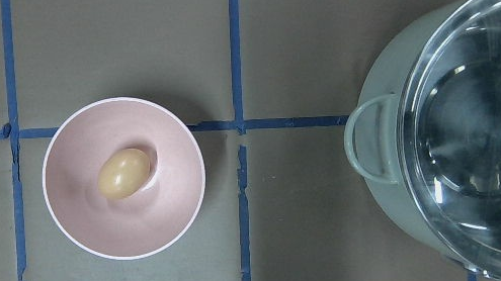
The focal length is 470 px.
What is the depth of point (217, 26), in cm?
48.9
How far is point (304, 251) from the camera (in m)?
0.496
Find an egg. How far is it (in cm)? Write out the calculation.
Pixel: (123, 172)
Edge pixels: (102, 194), (145, 152)
Apparent size = √((145 − 102)² + (194 − 152)²) = 60 px
Actual size ≈ 5.8 cm
Depth = focal length × actual size / apparent size = 470 × 5.8 / 60 = 45.4 cm
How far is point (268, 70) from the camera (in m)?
0.489
